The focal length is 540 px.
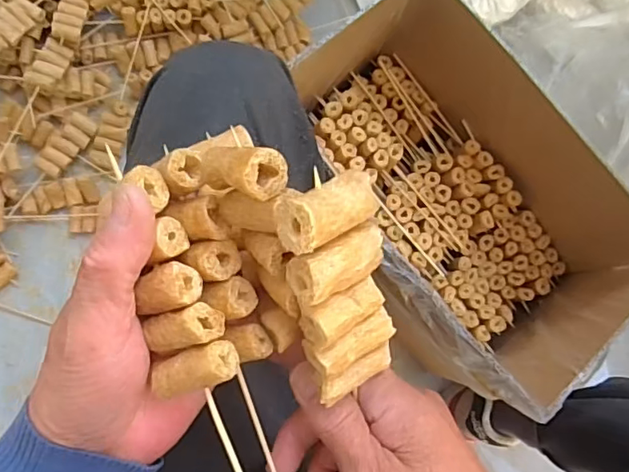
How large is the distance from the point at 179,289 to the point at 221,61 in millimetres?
191

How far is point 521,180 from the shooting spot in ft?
2.064

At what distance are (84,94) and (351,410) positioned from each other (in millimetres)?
668

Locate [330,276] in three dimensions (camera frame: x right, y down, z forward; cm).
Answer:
(0.6, 1.5, 20.0)

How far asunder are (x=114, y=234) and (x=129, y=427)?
91mm

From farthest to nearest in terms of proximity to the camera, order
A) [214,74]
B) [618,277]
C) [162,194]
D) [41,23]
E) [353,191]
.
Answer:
[41,23] > [618,277] > [214,74] > [162,194] > [353,191]

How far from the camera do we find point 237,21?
2.555ft

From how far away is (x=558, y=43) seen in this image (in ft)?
2.638

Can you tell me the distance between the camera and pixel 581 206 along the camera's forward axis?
576 millimetres

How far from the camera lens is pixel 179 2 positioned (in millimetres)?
757

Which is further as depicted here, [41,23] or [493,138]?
[41,23]

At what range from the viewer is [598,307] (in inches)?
21.19

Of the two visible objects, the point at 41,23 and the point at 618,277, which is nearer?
the point at 618,277

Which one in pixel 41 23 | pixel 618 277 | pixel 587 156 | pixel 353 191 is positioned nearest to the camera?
pixel 353 191

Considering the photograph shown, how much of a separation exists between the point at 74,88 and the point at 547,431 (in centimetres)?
73.7

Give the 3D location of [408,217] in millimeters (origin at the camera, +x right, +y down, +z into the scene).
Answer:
(106, -21, 613)

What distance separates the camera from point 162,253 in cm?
21.8

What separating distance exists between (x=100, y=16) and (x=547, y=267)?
70.3 centimetres

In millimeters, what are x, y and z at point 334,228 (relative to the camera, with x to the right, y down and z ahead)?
(7, -3, 194)

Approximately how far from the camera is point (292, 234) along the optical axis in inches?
7.54

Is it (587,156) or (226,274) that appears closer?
(226,274)

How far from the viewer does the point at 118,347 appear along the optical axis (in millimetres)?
215

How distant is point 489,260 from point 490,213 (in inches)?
2.44
